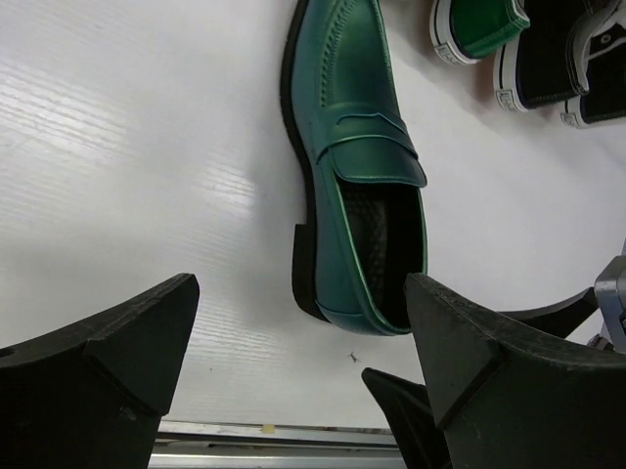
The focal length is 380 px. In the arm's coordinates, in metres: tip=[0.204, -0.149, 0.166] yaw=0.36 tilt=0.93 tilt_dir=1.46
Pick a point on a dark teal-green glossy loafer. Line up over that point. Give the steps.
Dark teal-green glossy loafer: at (364, 230)
Where the gripper would land: (196, 245)
Error right in the picture ≈ 0.130 m
Error up in the picture ≈ 0.009 m
Picture right, in the arm's axes = (cos(yaw), sin(yaw)) = (cos(0.36), sin(0.36)) = (0.936, 0.352)
Picture up, in the arm's axes = (-sin(yaw), cos(yaw)) = (-0.352, 0.936)
Move = error right × picture right + error up × picture up = 0.130 × (0.936, 0.352) + 0.009 × (-0.352, 0.936) = (0.119, 0.054) m
New position = tip + move = (0.204, -0.149) + (0.119, 0.054) = (0.323, -0.095) m
Length of the move = √(0.119² + 0.054²) = 0.131 m
Lined up before the move (within 0.02 m)? 0.131 ≥ 0.02, so no
